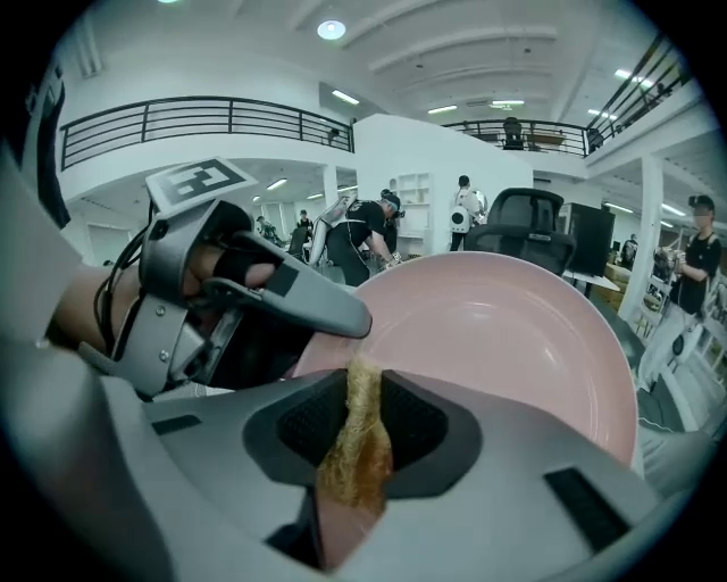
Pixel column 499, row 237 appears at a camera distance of 0.52 metres.
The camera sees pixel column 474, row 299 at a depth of 0.14 metres.
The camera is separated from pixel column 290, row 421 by 0.06 metres.
